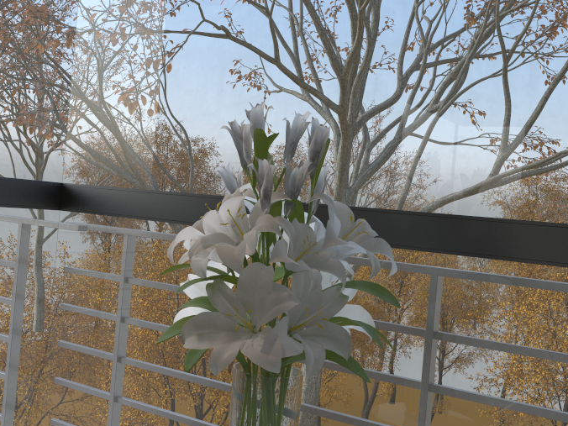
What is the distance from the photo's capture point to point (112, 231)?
23.3 feet

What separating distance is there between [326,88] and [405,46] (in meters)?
11.3

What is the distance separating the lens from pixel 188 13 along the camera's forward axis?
4.76 m

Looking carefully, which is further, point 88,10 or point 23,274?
point 88,10

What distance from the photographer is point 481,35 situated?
539 inches

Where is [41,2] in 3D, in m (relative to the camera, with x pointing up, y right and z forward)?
(1.45, -1.67, 5.01)

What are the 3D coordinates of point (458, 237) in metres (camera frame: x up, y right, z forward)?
(-0.06, 0.40, 1.76)

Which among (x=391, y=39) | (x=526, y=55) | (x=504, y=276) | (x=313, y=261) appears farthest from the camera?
(x=504, y=276)

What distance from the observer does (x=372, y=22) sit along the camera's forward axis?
51.7 ft

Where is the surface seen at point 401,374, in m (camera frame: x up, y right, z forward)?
(-0.79, 0.57, 3.71)

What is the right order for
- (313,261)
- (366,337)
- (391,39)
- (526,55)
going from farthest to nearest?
(366,337) > (391,39) > (526,55) > (313,261)

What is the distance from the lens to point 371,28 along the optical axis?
50.2 ft

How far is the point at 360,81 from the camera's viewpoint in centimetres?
1398

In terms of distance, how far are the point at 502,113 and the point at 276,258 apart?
2.70 meters

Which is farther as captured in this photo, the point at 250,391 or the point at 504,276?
the point at 504,276

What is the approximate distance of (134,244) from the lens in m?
7.09

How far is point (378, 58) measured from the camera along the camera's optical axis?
4.03 meters

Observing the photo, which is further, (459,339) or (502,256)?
(459,339)

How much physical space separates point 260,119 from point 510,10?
1408 cm

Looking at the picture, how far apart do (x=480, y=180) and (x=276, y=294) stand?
2534mm

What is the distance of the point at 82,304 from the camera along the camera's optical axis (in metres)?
51.1

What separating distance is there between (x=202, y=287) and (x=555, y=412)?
3900 millimetres

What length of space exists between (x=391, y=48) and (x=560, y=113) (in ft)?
3.05
